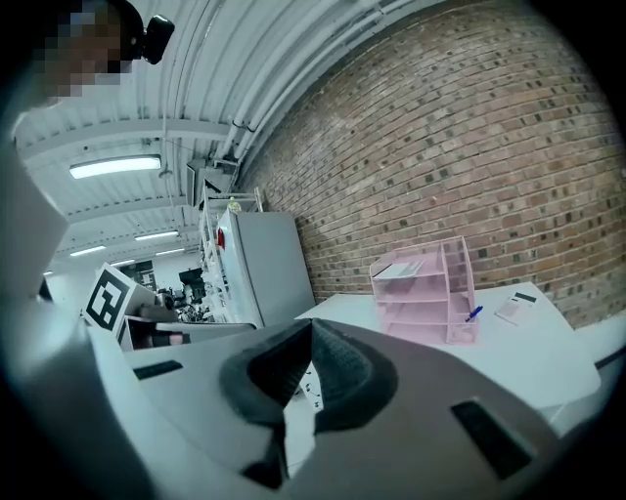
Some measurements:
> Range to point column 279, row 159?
1.303 m
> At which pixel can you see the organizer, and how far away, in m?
column 424, row 292, 0.356 m
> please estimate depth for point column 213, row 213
1.392 m
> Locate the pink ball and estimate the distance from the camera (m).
Pink ball not visible
